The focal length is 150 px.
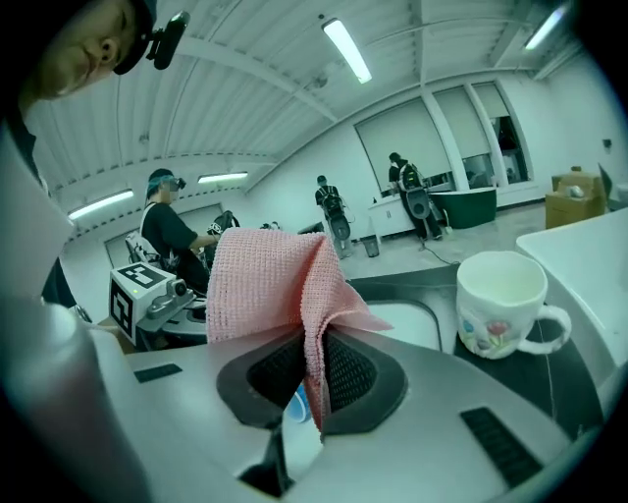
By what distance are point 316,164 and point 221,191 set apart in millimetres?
3073

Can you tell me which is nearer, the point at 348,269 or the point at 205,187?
the point at 348,269

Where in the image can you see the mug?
[500,294]

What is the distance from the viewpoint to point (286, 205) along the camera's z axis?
412.4cm

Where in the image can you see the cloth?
[279,279]

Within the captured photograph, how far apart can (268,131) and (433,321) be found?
3.50m

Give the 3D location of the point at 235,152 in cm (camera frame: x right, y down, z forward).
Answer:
(-170.5, -207.4, 262.7)

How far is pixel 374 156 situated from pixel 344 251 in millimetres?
2199

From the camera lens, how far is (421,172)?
8.142 feet

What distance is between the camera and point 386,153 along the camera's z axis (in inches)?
105.43

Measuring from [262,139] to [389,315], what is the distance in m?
3.62

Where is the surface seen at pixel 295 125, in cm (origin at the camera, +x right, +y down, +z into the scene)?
(-41.1, -259.6, 255.4)

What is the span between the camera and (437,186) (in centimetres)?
244.1

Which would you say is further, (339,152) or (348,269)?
(339,152)

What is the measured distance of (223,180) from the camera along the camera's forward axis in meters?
3.50

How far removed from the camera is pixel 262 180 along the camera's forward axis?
4.17 m

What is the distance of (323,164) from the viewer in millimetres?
3280

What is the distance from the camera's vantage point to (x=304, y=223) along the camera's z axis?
13.318ft

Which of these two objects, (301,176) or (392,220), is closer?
(392,220)
